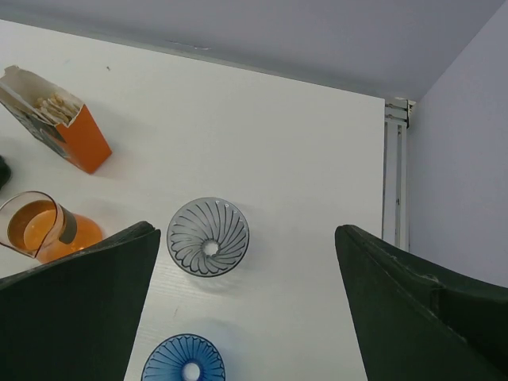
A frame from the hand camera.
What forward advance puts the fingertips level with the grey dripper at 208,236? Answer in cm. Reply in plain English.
The along-axis distance from the fingertips to the grey dripper at 208,236 works out to 17.0cm.

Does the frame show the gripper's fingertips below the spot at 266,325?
No.

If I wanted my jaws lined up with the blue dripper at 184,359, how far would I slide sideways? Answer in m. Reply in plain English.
The TCP must translate sideways to align with the blue dripper at 184,359, by 0.087m left.

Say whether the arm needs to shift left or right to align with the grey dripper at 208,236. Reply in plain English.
In the photo, the grey dripper at 208,236 is found to the left of the gripper.

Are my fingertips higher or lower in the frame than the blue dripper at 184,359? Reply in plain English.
In the frame, the fingertips appear higher than the blue dripper at 184,359.

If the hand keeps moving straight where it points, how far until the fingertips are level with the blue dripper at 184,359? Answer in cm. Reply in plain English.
The gripper's remaining advance to be level with the blue dripper at 184,359 is 0.8cm.

